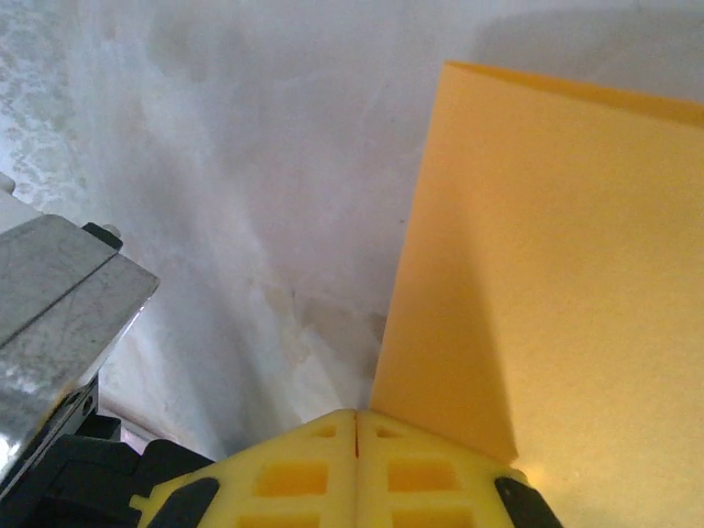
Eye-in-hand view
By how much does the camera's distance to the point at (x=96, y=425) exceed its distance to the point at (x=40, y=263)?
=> Estimated 0.079 metres.
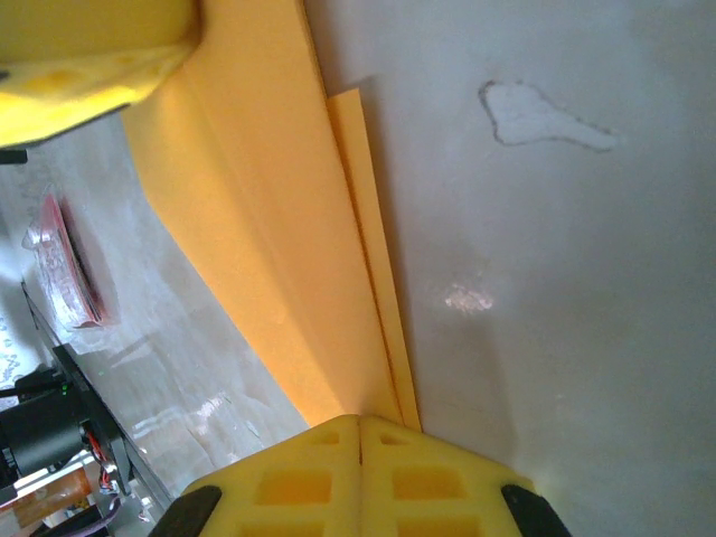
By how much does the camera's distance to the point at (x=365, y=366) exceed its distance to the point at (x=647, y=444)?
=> Estimated 0.032 metres.
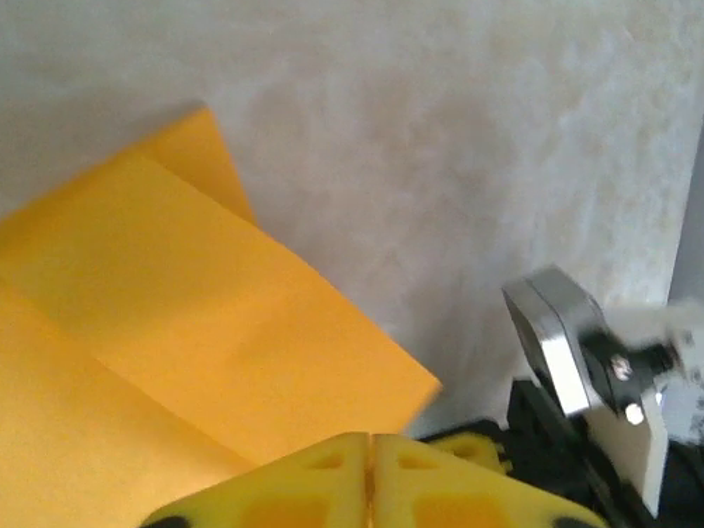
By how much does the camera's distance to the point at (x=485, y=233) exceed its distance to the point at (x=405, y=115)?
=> Estimated 0.060 metres.
